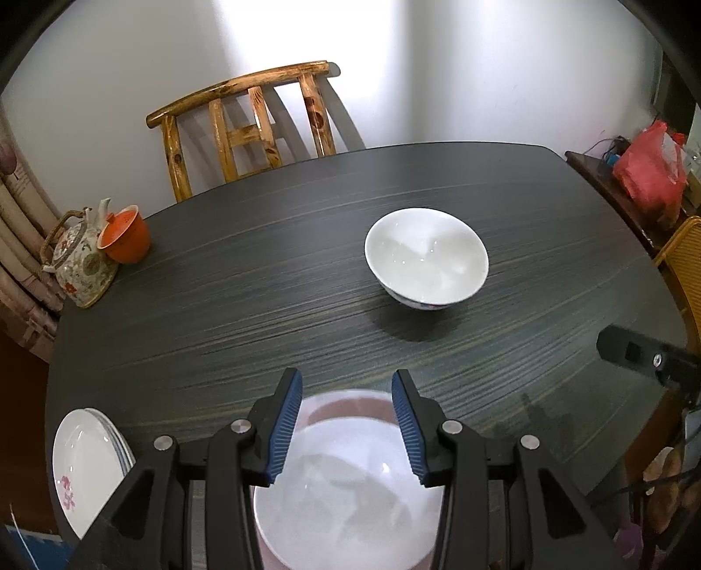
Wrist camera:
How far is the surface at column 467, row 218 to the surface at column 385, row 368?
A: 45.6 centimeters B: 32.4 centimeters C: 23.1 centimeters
C
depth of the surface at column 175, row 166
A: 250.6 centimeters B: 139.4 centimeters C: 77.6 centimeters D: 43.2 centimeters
D
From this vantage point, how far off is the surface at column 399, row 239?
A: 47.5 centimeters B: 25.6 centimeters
B
